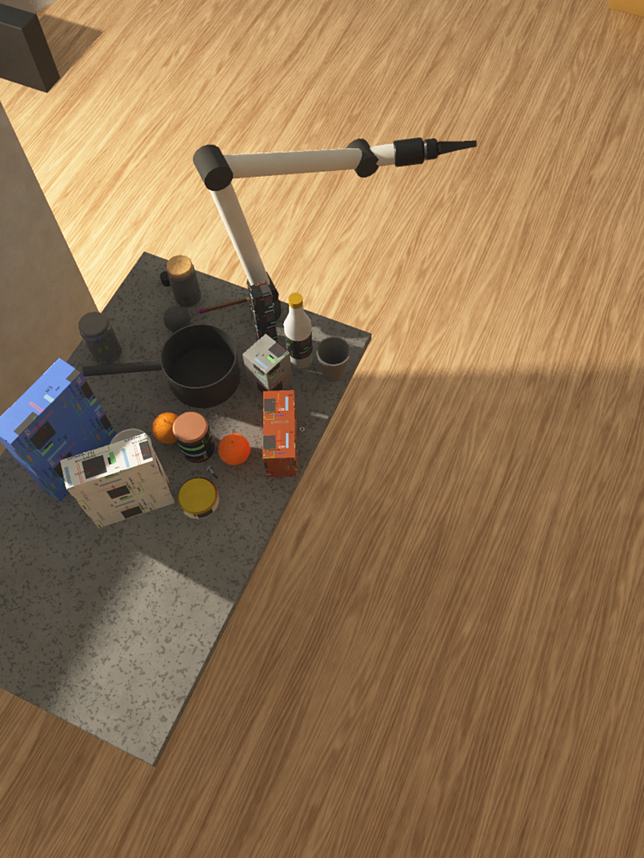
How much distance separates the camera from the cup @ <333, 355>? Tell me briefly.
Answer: I'd say 1.79m.
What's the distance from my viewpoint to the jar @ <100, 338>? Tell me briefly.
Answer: Roughly 1.73m.
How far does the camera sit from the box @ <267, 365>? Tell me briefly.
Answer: It's about 1.67m away.
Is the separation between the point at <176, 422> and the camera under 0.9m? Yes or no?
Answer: No
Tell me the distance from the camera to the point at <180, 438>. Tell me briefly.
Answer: Maybe 1.61m.
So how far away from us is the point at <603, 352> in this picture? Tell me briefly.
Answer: 2.84m.
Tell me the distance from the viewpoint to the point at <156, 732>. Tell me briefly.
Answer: Around 1.45m.
